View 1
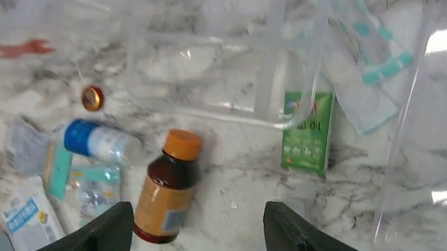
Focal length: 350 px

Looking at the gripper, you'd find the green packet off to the right in this shot.
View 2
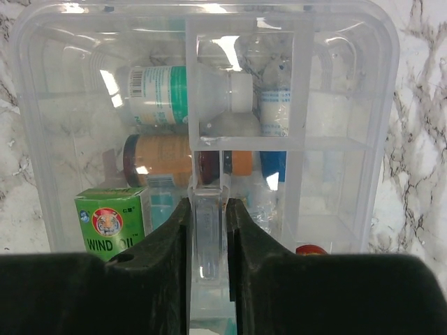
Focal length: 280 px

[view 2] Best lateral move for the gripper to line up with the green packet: left.
